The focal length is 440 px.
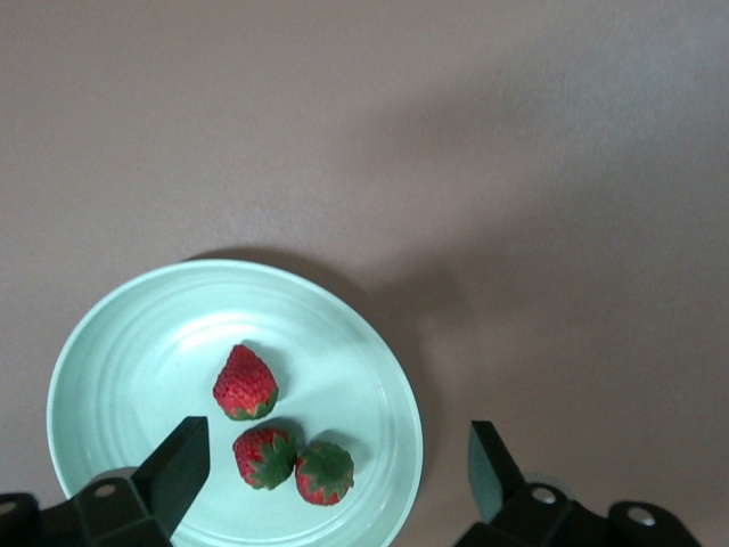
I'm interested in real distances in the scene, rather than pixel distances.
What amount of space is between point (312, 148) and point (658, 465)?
256 millimetres

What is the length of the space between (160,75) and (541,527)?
0.809 ft

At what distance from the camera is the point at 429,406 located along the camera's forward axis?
0.805 feet

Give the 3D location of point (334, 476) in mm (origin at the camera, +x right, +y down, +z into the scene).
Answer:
(-18, 103, 229)

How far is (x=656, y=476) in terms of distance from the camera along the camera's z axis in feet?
0.81

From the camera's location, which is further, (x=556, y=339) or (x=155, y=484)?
(x=556, y=339)

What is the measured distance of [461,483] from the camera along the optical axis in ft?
0.83

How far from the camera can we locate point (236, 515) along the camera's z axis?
25.8cm

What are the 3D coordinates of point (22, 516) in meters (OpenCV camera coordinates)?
(-0.074, 0.051, 0.094)

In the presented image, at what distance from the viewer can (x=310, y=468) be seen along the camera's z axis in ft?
0.75

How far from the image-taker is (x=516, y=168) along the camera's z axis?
0.22 m

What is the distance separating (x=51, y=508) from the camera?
0.343ft

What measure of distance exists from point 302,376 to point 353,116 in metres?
0.14

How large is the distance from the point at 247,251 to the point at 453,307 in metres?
0.11

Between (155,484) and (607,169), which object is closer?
(155,484)

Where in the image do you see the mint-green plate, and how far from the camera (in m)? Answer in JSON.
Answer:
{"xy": [125, 353], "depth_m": 0.240}

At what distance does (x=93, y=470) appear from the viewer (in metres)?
0.25

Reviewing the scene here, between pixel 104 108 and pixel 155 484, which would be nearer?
pixel 155 484
